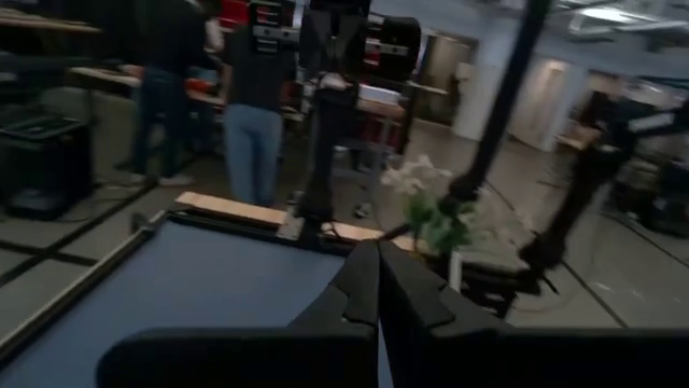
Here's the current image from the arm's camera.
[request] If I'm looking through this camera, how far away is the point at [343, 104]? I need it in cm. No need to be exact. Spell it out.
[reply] seventy-three centimetres
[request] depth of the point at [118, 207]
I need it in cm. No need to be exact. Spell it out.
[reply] two hundred forty-nine centimetres
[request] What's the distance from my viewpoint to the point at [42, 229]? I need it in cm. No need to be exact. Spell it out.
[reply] two hundred ten centimetres
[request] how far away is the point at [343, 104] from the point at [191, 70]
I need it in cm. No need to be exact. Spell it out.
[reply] two hundred eighty-five centimetres
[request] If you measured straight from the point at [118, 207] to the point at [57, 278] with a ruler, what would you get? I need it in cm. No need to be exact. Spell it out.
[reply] eighty-one centimetres
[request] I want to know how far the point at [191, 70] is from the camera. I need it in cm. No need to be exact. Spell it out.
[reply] three hundred six centimetres
